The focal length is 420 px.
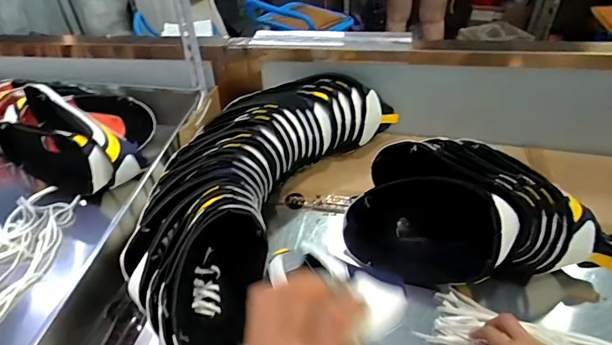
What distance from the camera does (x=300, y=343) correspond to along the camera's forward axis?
0.837 feet

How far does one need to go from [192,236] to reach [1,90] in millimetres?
648

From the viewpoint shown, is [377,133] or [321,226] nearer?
[321,226]

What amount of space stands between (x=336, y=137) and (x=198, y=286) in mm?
371

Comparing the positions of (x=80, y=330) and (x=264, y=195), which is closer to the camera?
(x=80, y=330)

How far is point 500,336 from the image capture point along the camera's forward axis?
1.540 ft

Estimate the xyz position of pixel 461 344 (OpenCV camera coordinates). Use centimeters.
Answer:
(19.2, 21.6, 52.7)

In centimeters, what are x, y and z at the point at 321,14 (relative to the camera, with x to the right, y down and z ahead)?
(5.5, -68.4, 191.2)

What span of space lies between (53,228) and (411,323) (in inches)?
24.43

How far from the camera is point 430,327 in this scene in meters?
0.555

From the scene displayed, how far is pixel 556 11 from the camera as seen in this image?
2.353 meters

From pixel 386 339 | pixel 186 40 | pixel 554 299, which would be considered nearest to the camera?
pixel 386 339

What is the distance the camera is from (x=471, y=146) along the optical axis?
63.5 cm

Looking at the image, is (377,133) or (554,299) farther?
(377,133)

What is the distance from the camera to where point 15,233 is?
2.326 ft

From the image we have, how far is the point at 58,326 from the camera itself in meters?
0.539

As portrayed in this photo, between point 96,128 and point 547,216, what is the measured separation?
71.5 cm

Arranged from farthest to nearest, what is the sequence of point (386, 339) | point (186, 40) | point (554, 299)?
point (186, 40)
point (554, 299)
point (386, 339)

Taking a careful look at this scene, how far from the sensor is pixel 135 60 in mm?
1051

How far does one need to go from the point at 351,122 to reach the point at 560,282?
0.408m

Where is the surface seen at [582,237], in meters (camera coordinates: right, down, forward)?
(0.357, 0.088, 0.576)

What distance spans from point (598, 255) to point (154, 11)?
226.7 cm

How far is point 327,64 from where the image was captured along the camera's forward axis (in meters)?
0.861
